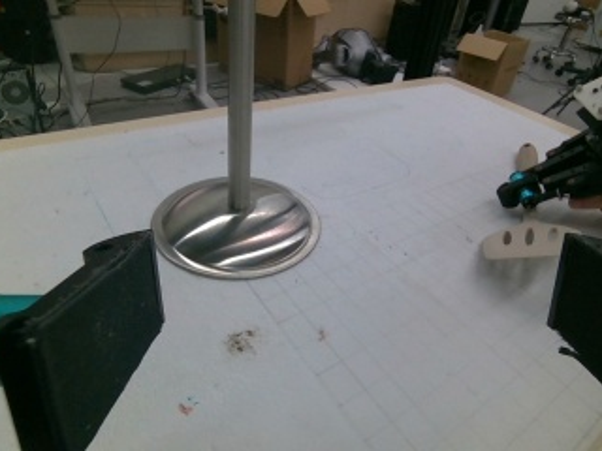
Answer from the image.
point <194, 175> or point <241, 318> in front ... point <241, 318>
point <333, 57> to point <429, 277> depth separation ... 2249 millimetres
estimated depth of point <230, 301> ... 299 millimetres
dist point <194, 175> to point <241, 318> ... 197 millimetres
